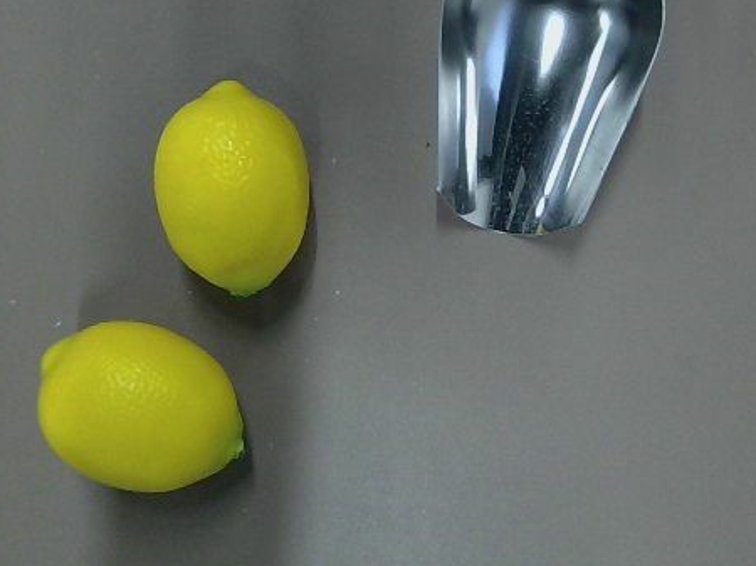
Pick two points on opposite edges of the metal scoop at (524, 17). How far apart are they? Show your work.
True size ≈ 9.7 cm
Opposite edges: (443, 13), (663, 26)
Size in the image = √((663 - 443)² + (26 - 13)²) = 220 px
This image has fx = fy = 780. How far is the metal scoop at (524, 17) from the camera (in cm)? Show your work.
Depth = focal length · true size / size in the image = 780 · 9.7 / 220 = 34.4 cm
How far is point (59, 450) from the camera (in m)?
0.32
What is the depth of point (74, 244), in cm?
37.5
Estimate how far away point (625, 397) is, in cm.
37.7
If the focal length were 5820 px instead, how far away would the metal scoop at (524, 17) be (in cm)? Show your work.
Depth = focal length · true size / size in the image = 5820 · 9.7 / 220 = 256.6 cm
